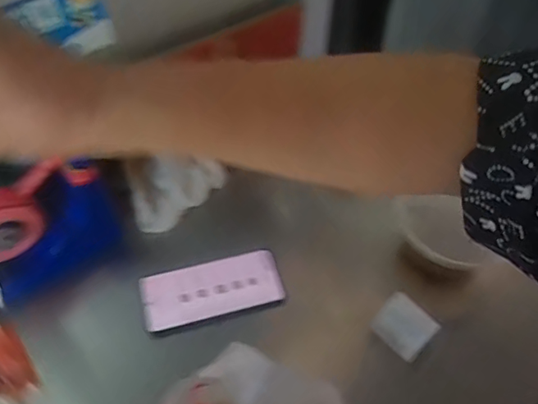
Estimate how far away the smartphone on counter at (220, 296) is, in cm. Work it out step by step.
Endpoints: (143, 307), (278, 272)
Actual span: about 16.2 cm
Apparent span = sqrt((278 - 143)^2 + (307 - 272)^2) = 139 px
Focal length: about 520 px
Depth = focal length * actual span / apparent span = 520 * 16.2 / 139 = 60.6 cm
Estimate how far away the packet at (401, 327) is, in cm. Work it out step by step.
Endpoints: (381, 307), (425, 345)
Actual span: about 6.3 cm
Apparent span = sqrt((425 - 381)^2 + (345 - 307)^2) = 58 px
Depth = focal length * actual span / apparent span = 520 * 6.3 / 58 = 56.5 cm
